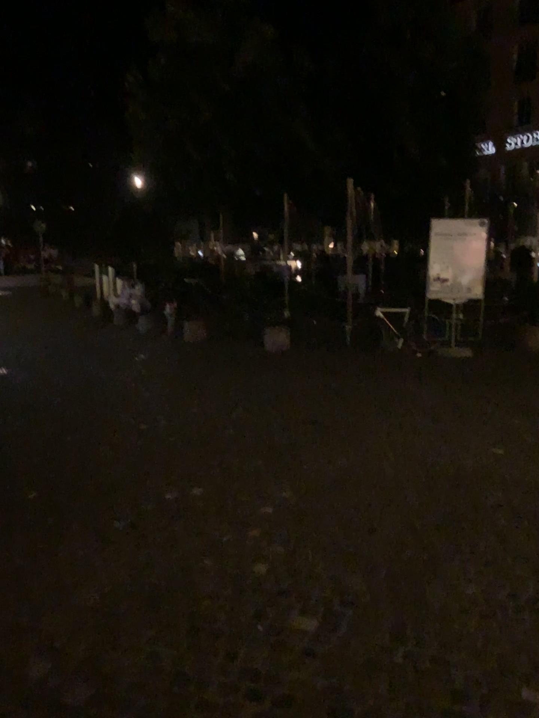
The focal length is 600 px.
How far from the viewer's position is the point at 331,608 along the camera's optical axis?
9.40ft

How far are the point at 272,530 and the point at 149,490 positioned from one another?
1.13 m

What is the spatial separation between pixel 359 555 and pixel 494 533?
2.83ft

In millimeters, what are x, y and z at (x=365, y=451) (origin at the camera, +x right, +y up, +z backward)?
(799, -831, -4973)

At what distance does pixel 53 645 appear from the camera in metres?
2.65

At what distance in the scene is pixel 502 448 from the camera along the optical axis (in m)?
4.84

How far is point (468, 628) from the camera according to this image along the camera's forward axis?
2.70 meters

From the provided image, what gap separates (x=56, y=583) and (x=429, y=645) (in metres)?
1.92

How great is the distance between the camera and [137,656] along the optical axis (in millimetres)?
2541

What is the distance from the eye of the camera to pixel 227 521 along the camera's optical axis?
12.7 ft

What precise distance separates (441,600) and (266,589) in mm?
857

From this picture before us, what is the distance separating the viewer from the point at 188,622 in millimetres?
2789

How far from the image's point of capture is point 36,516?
13.3 ft

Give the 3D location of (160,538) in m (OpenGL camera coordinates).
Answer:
(-0.66, -1.15, -3.68)

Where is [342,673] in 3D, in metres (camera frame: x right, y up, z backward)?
(0.30, -1.29, -2.41)

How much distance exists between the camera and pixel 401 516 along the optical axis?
12.6 ft
